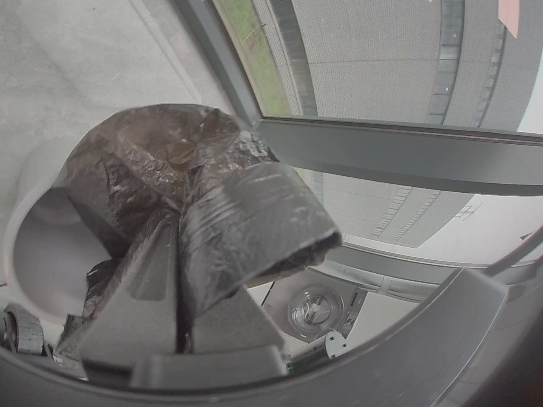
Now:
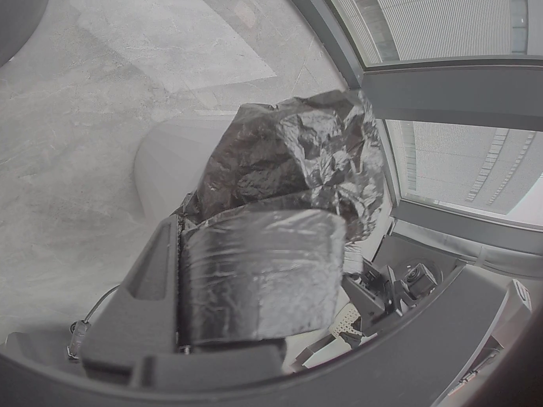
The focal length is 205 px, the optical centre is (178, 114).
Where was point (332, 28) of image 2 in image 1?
[234, 79]
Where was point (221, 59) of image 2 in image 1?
[117, 93]
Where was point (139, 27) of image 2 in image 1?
[47, 52]
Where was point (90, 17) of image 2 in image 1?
[6, 33]
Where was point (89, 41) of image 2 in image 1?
[0, 56]
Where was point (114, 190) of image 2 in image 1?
[1, 195]
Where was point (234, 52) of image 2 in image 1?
[131, 88]
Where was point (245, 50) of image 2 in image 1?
[142, 88]
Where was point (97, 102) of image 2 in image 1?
out of view
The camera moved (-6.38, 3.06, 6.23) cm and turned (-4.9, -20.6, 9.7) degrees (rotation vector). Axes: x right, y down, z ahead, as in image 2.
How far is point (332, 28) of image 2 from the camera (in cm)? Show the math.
Match in image 1: (234, 79)
Lens distortion: too large to triangulate
Depth ≈ 45.2 cm
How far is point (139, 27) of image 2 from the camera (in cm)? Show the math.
Match in image 1: (47, 52)
Lens distortion: too large to triangulate
Depth ≈ 31.5 cm
